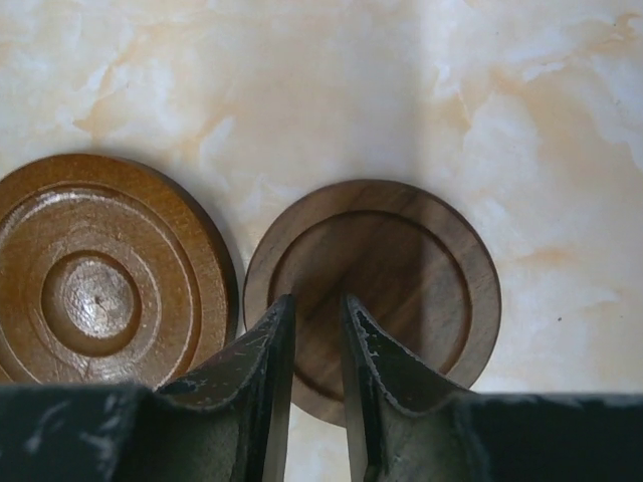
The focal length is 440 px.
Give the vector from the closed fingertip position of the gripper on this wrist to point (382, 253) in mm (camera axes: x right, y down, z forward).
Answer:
(22, -17, 1)

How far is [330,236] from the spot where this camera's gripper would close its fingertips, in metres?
0.024

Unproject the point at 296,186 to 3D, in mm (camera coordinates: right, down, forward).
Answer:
(-9, -19, 156)

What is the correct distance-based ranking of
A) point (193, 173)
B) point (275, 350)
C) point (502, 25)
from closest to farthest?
1. point (275, 350)
2. point (502, 25)
3. point (193, 173)

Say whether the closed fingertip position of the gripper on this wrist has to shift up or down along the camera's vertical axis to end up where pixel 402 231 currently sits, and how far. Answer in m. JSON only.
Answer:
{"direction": "up", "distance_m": 0.025}

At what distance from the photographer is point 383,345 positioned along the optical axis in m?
0.097

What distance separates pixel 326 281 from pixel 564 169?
0.291 ft

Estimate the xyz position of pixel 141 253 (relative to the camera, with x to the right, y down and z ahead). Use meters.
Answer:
(-0.066, 0.005, 0.159)

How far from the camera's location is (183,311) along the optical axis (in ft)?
0.522

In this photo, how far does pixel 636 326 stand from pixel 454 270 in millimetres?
66

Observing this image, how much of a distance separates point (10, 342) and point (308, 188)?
0.132 metres

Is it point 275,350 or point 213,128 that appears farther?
point 213,128

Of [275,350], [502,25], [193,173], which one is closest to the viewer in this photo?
[275,350]

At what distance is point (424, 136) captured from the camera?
0.485 feet

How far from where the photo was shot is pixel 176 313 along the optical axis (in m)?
0.160

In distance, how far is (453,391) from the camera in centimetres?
7.4

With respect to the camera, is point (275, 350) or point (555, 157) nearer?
point (275, 350)

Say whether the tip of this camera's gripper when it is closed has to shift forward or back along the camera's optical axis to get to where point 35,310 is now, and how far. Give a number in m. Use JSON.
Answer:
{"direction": "forward", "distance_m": 0.019}

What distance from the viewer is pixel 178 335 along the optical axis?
0.161 meters

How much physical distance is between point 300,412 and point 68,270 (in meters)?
0.103

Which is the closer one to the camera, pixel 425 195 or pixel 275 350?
pixel 275 350

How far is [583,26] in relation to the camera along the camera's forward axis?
13.7 centimetres

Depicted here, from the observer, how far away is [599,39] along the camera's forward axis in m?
0.137

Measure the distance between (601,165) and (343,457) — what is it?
0.139m

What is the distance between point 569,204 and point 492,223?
2.6 centimetres

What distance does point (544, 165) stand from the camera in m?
0.144

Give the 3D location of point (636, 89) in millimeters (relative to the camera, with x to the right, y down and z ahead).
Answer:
(102, -49, 137)
